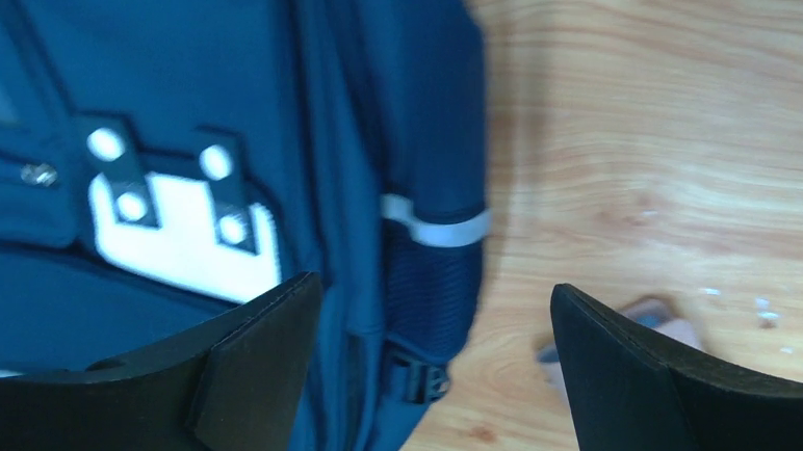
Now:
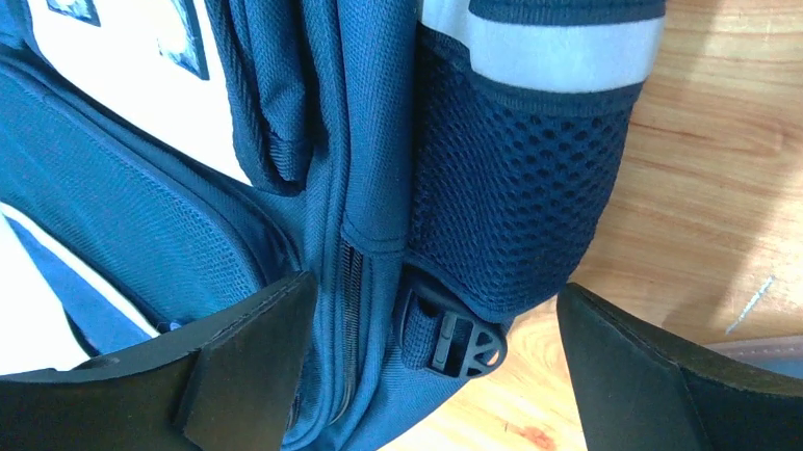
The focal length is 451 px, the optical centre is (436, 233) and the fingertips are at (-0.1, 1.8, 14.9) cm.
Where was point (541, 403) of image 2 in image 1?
[478, 408]
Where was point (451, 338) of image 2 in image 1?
[417, 378]
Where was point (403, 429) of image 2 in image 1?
out of view
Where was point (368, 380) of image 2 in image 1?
[366, 421]
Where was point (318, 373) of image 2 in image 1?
[327, 429]
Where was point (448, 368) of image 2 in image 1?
[418, 398]
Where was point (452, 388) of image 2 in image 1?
[421, 412]
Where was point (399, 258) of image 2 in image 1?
[381, 335]
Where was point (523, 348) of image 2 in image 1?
[460, 373]
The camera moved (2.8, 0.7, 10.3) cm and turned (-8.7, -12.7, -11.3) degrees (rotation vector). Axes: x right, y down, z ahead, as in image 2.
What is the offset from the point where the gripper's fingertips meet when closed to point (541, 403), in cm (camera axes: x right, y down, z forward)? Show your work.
Same point in image 1: (478, 408)
Lens distortion: small
With the camera's turn undone = (478, 408) rotated by (8.7, 12.7, 11.3) degrees = (549, 353)
Disparity in y = 353 - 403 = -50 px
Pixels from centre = 353 - 233 = 120 px
Depth = (focal length * move down - pixels from centre * move ahead) / disparity = (451 * 0.7 - 120 * 10.3) / (-50) = (315.7 - 1236) / (-50) = -920.3 / (-50) = 18.4 cm
Right of the camera = (x - centre x) * depth / focal length = (541 - 436) * 18.4 / 451 = 4.3 cm
Down from the camera = (y - centre y) * depth / focal length = (403 - 233) * 18.4 / 451 = 6.9 cm
Offset = (right, down, depth) - fingertips = (4.3, 6.9, 18.4) - (-0.1, 1.8, 14.9) = (4.4, 5.1, 3.5) cm
Between the fingers? no
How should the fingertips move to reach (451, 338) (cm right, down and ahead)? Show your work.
Same point in image 1: (417, 378)
Lens distortion: small
With the camera's turn undone = (417, 378) rotated by (8.7, 12.7, 11.3) degrees = (495, 310)
Disparity in x = 495 - 451 = 44 px
Pixels from centre = 495 - 436 = 59 px
Depth = (focal length * move right - pixels from centre * move ahead) / disparity = (451 * 2.8 - 59 * 10.3) / 44 = (1262.8 - 607.7) / 44 = 655.1 / 44 = 14.9 cm
Right of the camera = (x - centre x) * depth / focal length = (451 - 436) * 14.9 / 451 = 0.5 cm
Down from the camera = (y - centre y) * depth / focal length = (338 - 233) * 14.9 / 451 = 3.5 cm
Offset = (right, down, depth) - fingertips = (0.5, 3.5, 14.9) - (-0.1, 1.8, 14.9) = (0.6, 1.7, 0.0) cm
Between the fingers? yes
